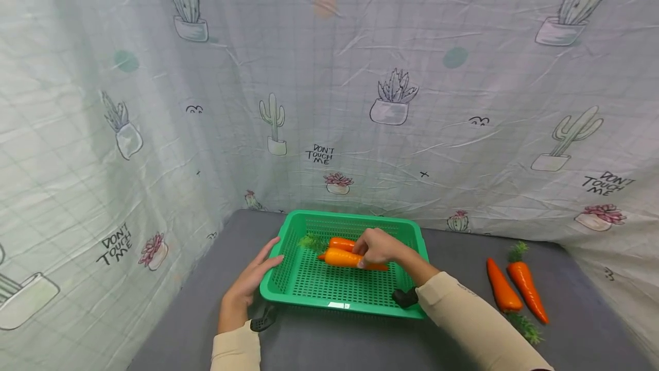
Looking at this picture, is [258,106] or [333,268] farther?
[333,268]

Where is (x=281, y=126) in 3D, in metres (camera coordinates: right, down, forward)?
(-0.115, -0.154, 0.549)

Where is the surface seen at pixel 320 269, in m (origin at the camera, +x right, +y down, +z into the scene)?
(-0.031, 0.236, 0.625)

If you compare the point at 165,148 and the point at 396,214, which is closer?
the point at 165,148

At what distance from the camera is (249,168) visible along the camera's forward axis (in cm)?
69.3

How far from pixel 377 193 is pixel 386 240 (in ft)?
0.68

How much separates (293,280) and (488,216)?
0.56m

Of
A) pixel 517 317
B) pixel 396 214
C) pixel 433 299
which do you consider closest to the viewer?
pixel 433 299

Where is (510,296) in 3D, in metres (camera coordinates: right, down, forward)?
(0.399, 0.270, 0.540)

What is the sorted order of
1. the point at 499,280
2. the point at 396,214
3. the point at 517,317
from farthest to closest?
1. the point at 396,214
2. the point at 499,280
3. the point at 517,317

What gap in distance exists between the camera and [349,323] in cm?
52.5

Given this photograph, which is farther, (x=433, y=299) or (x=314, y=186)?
(x=314, y=186)

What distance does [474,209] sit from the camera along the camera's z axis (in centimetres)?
66.3

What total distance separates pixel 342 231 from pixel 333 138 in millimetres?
281

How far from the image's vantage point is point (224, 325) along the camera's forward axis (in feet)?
1.42

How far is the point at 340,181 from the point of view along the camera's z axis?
0.66 meters

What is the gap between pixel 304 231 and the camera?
0.68m

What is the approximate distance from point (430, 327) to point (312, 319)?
252mm

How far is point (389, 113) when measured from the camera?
50.9 centimetres

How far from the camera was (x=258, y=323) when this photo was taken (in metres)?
0.44

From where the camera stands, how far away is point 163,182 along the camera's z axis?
52.1cm

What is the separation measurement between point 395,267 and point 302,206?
1.083 feet

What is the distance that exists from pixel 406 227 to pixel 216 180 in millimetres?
537
